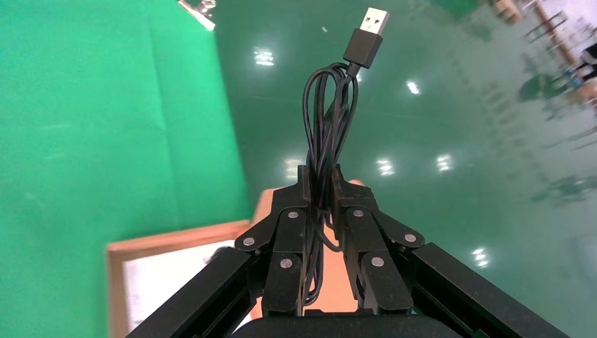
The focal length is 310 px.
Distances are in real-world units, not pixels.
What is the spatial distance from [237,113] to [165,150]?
154 millimetres

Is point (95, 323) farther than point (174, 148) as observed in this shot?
No

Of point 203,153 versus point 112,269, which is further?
point 203,153

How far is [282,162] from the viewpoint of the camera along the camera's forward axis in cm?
57.5

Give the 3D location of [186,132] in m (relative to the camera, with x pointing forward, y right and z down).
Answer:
(0.492, -0.183, -0.064)

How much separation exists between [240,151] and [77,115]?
23.6cm

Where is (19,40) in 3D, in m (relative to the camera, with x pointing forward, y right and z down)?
(0.413, -0.381, -0.179)

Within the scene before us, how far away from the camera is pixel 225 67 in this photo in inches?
23.25

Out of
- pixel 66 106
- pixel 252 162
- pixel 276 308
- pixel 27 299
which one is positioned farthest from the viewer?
pixel 252 162

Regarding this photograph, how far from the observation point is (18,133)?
371 millimetres

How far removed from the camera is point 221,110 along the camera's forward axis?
54.5 cm

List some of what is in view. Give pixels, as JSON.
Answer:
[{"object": "USB plug", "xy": [370, 29]}]

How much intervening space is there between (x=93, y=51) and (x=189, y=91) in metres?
0.147

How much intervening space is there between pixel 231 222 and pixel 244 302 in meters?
0.385

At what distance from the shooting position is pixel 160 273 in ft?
1.273

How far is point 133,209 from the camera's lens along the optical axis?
1.335 feet

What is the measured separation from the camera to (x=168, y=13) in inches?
22.44

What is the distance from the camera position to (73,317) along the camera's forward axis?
0.333 m
